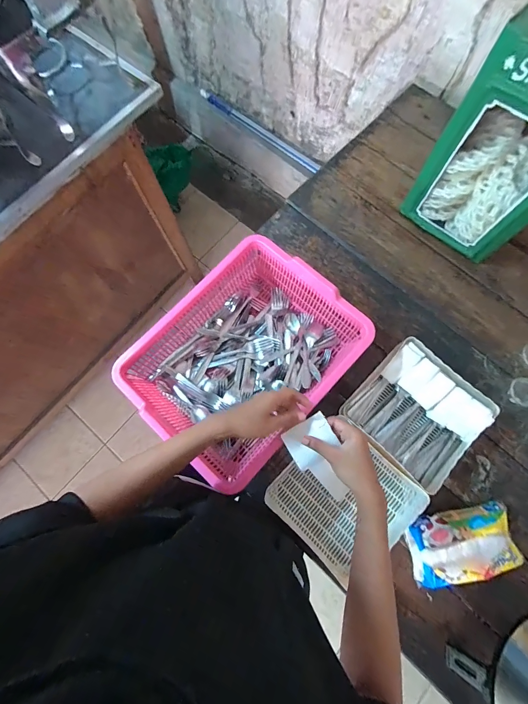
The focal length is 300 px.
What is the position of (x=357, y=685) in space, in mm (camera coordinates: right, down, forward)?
(97, 344, 314)

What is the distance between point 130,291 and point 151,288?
0.101m

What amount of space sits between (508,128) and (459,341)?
1.271ft

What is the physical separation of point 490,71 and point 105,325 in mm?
1186

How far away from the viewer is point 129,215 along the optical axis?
87.4cm

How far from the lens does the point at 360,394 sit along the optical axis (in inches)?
24.31

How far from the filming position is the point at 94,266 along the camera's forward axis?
895 millimetres

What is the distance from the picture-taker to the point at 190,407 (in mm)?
590

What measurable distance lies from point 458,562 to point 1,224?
1.090 meters

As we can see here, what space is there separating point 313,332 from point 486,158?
1.417 feet

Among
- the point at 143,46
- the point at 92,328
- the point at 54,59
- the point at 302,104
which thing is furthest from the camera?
the point at 143,46

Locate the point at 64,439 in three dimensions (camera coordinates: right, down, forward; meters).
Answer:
(-0.819, 0.359, 1.247)

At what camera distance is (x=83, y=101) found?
28.18 inches

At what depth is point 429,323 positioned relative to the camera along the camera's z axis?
26.25 inches

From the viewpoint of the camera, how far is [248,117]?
4.738 ft

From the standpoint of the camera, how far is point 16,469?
118.5cm

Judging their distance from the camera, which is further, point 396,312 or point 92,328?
point 92,328

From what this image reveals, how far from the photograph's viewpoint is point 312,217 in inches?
28.79

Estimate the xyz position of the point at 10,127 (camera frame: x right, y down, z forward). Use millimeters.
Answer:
(-503, -445, 602)

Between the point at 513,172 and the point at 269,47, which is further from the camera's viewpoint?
the point at 269,47

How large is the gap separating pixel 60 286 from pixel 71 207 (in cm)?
23.1

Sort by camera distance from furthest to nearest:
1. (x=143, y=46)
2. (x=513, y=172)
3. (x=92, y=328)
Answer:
(x=143, y=46), (x=92, y=328), (x=513, y=172)

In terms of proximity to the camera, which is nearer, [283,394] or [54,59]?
[283,394]
